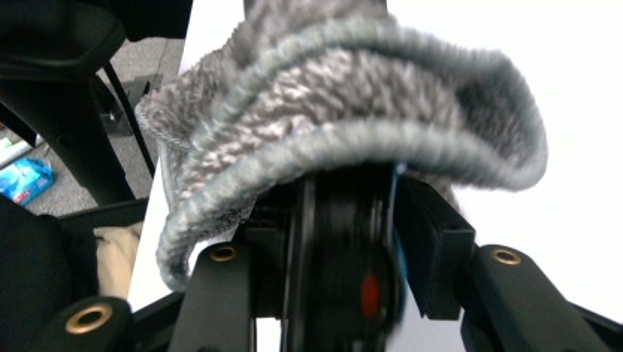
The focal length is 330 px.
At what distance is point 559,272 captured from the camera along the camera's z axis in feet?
0.58

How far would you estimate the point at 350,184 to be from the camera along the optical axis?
0.07 meters

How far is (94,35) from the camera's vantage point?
28.7 cm

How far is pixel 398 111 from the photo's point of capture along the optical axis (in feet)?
0.20

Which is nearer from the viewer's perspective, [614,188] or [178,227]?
[178,227]

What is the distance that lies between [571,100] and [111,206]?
0.52 metres

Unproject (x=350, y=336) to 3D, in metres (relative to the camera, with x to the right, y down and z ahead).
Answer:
(0.009, 0.037, 0.075)

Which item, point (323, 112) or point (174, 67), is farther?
point (174, 67)

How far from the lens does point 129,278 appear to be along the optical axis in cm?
28.4

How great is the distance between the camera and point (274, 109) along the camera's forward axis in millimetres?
62

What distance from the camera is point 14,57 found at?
0.27m

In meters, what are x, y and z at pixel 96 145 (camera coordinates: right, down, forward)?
(-0.274, -0.039, 0.412)

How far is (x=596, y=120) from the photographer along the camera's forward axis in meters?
0.24

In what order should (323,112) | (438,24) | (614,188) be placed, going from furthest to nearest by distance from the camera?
(438,24) > (614,188) > (323,112)

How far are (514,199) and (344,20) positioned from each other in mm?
193

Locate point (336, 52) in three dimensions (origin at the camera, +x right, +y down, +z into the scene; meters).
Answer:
(0.005, -0.024, 0.063)

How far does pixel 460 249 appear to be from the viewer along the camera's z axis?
0.228 feet

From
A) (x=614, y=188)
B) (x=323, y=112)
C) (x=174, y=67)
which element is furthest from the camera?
(x=174, y=67)

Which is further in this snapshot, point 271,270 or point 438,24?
point 438,24

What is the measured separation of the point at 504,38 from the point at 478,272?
31.2cm

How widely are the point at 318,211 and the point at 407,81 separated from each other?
0.109 feet

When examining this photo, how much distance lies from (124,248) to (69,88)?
0.601 feet
